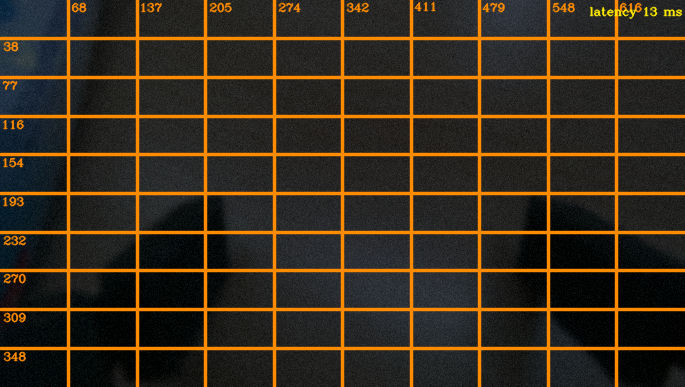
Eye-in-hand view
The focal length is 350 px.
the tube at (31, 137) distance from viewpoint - 3.8 inches
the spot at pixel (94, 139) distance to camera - 4.9 inches
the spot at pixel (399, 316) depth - 3.8 inches
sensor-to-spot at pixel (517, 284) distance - 3.9 inches
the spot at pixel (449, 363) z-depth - 3.6 inches
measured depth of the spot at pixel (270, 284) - 4.0 inches
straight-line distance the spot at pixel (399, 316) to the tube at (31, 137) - 4.5 inches
